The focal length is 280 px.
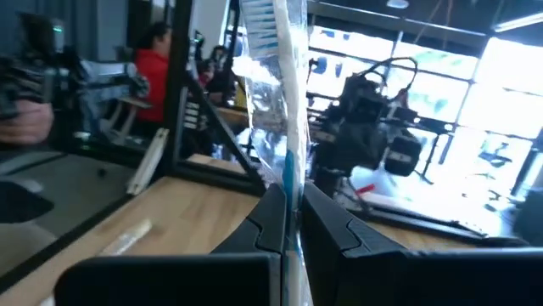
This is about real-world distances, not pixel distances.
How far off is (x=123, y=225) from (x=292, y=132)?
0.41 m

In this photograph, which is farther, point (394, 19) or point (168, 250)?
point (394, 19)

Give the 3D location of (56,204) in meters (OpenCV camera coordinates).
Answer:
(-0.337, 0.086, 0.429)

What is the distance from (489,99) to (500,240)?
14.501 feet

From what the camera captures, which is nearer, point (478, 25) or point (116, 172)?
point (116, 172)

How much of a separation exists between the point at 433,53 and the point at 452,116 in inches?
39.09

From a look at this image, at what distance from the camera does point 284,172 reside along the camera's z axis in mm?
94

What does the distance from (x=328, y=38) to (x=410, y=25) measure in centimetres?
116.8

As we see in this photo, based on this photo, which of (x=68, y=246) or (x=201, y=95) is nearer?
(x=68, y=246)

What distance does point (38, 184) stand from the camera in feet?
1.55

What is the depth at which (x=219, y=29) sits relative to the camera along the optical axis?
342.4 cm

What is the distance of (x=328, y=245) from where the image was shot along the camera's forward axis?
65mm

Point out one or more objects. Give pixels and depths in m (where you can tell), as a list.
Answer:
- handle (291, 184): 0.093 m
- clear wrapper (273, 93)

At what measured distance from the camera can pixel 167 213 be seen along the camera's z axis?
46.7 cm

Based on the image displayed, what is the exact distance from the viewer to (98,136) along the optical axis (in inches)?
26.35

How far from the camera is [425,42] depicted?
3.98m

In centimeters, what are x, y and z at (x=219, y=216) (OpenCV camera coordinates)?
(-9.1, 11.9, 49.5)

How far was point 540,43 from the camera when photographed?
3.70 m
